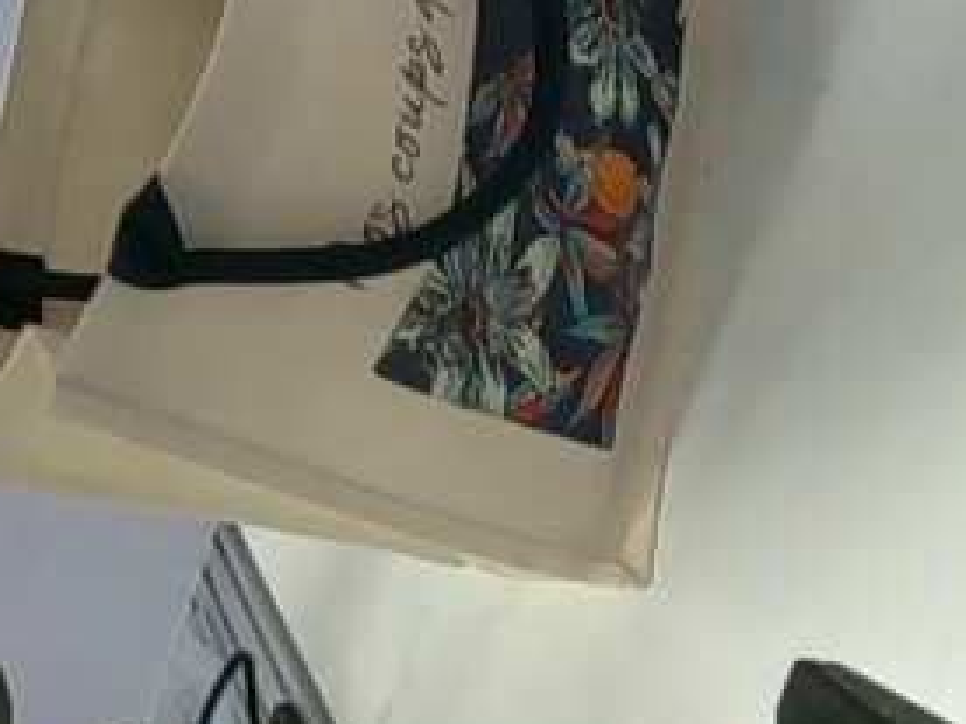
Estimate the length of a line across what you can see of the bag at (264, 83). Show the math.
Physical size ≈ 29.2 cm
Endpoints: (17, 44), (702, 153)
Size in the image = √((702 − 17)² + (153 − 44)²) = 694 px
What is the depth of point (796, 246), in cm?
52.5
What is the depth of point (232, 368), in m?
0.475
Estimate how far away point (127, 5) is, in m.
0.582
